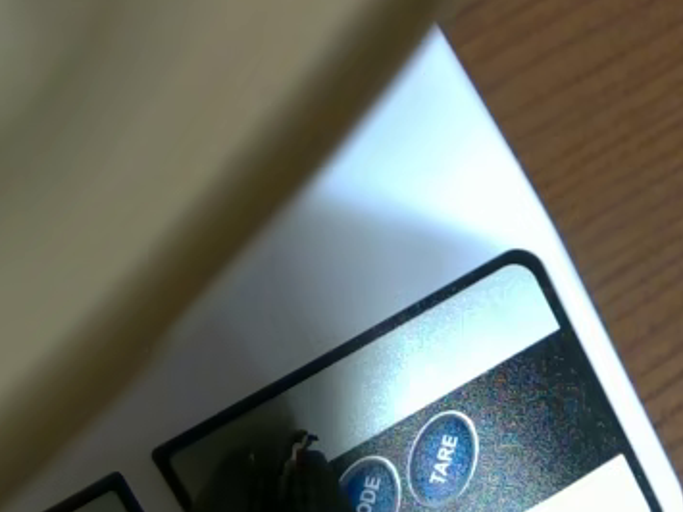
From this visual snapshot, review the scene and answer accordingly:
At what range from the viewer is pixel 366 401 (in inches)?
3.83

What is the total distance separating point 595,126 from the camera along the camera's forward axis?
0.130 meters

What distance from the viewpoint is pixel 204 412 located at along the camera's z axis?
0.093 metres

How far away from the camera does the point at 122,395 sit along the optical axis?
9.1 cm

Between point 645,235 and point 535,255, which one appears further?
point 645,235

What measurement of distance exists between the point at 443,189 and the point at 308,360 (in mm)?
34

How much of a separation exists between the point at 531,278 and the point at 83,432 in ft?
0.240

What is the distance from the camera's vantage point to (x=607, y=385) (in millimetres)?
105

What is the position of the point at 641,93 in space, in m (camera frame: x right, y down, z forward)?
(0.060, -0.033, 0.132)

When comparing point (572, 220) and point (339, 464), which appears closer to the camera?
point (339, 464)

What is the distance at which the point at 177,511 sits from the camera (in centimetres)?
9.2

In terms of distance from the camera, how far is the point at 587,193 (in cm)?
12.8

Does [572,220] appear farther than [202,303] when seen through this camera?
Yes

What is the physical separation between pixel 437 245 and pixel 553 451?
0.038 m

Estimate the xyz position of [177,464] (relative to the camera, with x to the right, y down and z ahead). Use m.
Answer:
(-0.025, 0.032, 0.092)

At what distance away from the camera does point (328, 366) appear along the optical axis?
96 millimetres

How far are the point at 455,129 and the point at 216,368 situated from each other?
53mm

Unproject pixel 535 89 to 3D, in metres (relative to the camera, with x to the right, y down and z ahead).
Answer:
(0.038, -0.033, 0.129)

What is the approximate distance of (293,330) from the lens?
9.5 centimetres

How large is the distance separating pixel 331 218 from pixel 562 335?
4.2 centimetres
